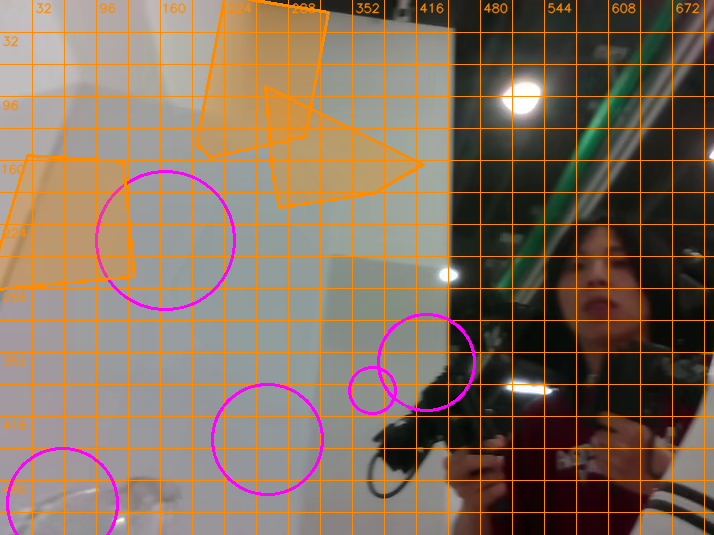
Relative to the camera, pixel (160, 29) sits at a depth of 1.33 m.
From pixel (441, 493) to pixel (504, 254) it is 3.66 m.
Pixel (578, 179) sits 3.64 m from the camera.
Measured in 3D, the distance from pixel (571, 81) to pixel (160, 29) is 2.98 m.
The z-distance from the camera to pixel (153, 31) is 1.28 m.
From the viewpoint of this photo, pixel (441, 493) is 1.73 m away.
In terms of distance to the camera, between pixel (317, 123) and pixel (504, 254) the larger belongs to pixel (504, 254).
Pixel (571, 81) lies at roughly 3.79 m from the camera.
